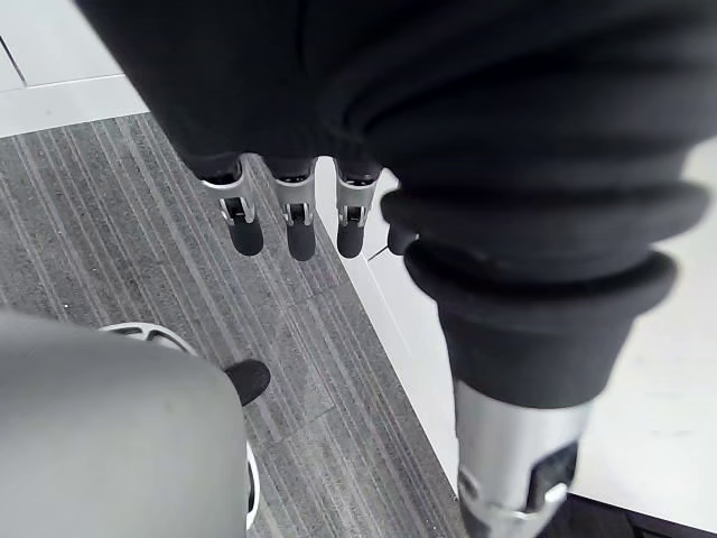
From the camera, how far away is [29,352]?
0.115 metres

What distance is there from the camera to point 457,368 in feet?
0.233

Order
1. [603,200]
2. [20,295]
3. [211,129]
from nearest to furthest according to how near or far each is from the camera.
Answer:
[603,200] < [211,129] < [20,295]

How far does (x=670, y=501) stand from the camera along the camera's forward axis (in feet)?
1.212

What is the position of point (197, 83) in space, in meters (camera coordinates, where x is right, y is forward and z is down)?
(-0.031, 0.061, -0.034)

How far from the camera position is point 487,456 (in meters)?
0.074

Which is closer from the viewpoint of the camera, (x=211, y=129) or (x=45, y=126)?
(x=211, y=129)

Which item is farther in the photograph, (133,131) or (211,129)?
(133,131)

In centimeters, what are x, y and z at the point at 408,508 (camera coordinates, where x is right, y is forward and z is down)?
(6.8, 60.7, 42.1)

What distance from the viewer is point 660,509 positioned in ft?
1.260

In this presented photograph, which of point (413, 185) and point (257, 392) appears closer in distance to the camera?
point (413, 185)

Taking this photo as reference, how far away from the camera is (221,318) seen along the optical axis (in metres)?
0.524

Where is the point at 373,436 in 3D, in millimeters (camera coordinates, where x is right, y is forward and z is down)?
(6, 596, 286)

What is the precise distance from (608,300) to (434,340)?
475 millimetres

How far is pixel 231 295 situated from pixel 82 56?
1.444 ft

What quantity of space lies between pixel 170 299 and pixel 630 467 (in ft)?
2.088

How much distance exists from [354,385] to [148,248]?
0.389 m

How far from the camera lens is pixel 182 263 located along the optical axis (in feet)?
1.672

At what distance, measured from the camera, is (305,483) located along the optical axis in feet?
1.798

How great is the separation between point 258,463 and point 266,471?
18 mm

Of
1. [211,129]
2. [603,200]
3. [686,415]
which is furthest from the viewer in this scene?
[686,415]

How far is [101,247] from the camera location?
47.3cm

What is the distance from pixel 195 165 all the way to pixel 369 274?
467 millimetres
